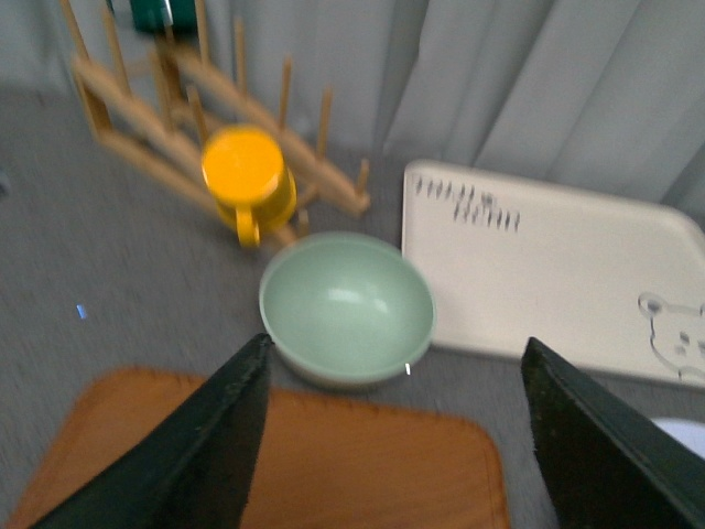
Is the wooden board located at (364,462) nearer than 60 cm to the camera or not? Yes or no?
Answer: yes
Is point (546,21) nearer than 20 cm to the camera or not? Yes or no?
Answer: no
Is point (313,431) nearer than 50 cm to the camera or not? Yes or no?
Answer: yes
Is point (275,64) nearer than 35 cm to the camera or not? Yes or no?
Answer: no
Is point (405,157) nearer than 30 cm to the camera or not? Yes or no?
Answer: no
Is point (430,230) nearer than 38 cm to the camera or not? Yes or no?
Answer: no
